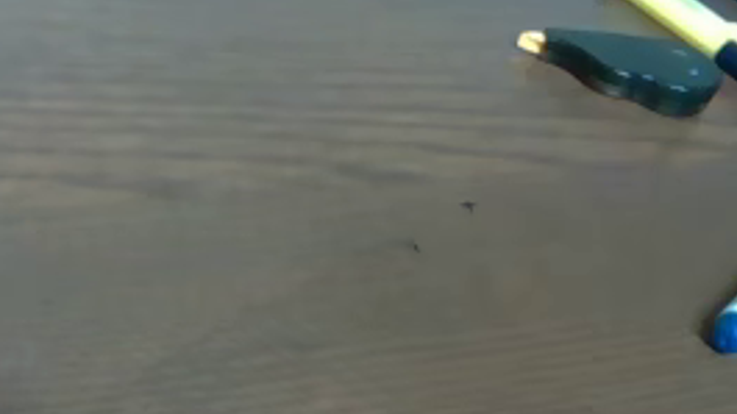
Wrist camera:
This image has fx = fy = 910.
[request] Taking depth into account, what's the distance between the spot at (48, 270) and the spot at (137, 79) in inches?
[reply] Straight-line distance, the spot at (48, 270) to the spot at (137, 79): 4.6 inches.
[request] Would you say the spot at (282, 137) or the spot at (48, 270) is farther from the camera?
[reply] Depth comparison of the spot at (282, 137) and the spot at (48, 270): the farther is the spot at (282, 137).
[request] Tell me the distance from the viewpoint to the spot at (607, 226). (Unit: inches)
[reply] From the lens, the spot at (607, 226) is about 15.2 inches away.
